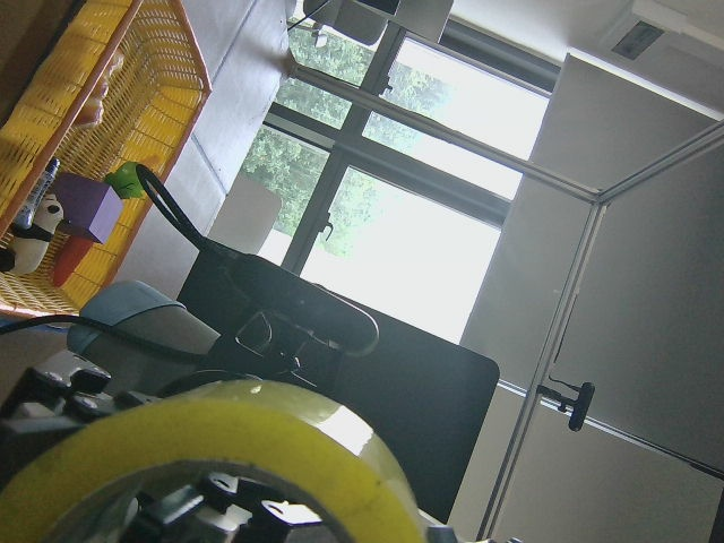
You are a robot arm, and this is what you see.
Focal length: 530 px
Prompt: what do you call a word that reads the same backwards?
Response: It's called a palindrome.

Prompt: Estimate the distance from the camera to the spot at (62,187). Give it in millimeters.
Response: 619 mm.

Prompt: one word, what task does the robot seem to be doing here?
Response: Unclear

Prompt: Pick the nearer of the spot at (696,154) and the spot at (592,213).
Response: The spot at (696,154).

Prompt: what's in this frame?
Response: A tilted indoor view with a big yellowish ring close to the camera, a dark panel and windows behind it, and a yellow wicker basket of small items on the left.

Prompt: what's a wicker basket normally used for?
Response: Holding or storing small items

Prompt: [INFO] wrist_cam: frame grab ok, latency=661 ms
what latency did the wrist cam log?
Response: The wrist cam logged a latency of 661 ms.

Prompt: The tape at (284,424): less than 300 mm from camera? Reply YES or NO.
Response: YES.

